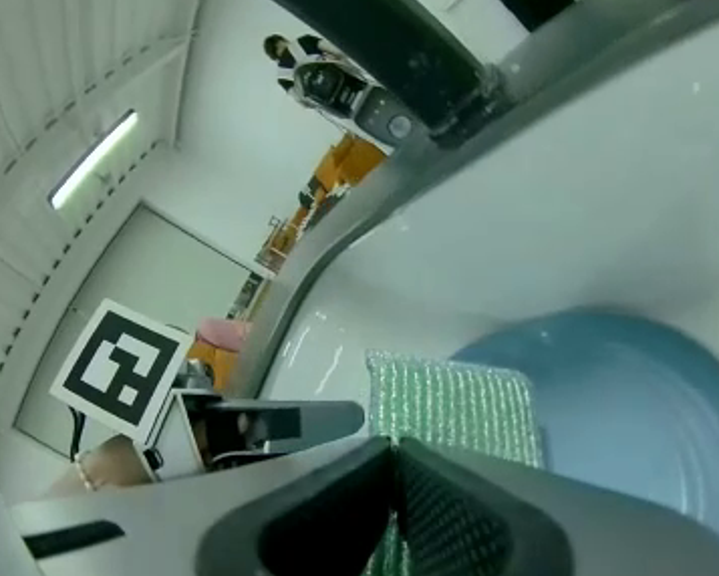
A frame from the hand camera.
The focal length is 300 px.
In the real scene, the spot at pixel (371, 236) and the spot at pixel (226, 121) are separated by 413.7 cm, point to point.
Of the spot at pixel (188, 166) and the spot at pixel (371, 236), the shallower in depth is the spot at pixel (371, 236).
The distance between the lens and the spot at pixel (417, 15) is 12.8 cm.
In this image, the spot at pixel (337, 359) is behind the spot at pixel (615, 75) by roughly 21.0 cm.
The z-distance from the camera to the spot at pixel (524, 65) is 13.2 cm.
